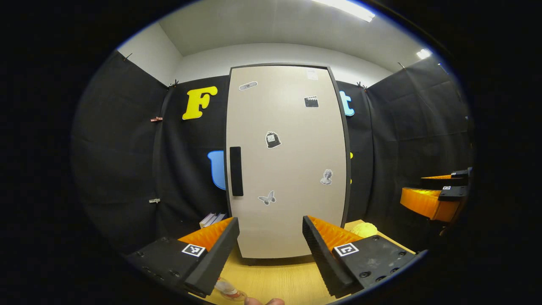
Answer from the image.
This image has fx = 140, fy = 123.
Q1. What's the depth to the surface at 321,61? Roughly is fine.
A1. 100 centimetres or so.

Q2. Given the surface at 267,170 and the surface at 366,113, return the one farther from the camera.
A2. Probably the surface at 366,113.

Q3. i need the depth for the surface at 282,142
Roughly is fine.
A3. Close to 39 centimetres.

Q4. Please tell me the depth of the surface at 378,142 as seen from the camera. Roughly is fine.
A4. Its depth is about 99 centimetres.

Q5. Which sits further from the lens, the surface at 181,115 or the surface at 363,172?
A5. The surface at 363,172, by depth.

